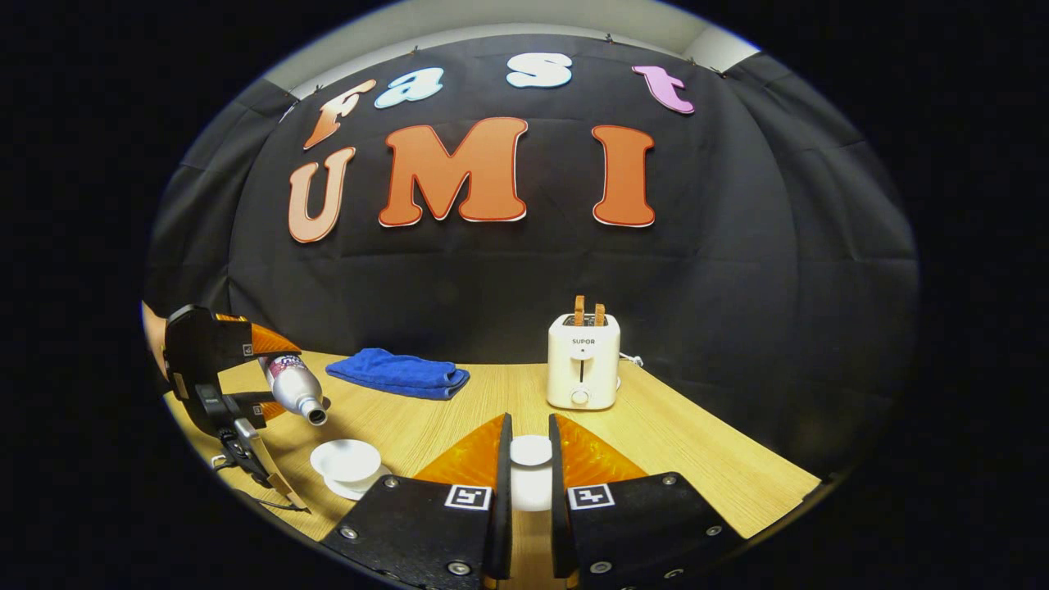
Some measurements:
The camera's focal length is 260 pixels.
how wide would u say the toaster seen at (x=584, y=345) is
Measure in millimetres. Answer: 126 mm
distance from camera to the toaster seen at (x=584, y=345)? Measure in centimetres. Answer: 42.7 cm
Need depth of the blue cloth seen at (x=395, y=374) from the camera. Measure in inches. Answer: 22.1 in
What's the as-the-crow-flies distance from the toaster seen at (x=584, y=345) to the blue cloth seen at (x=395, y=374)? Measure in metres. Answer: 0.452 m
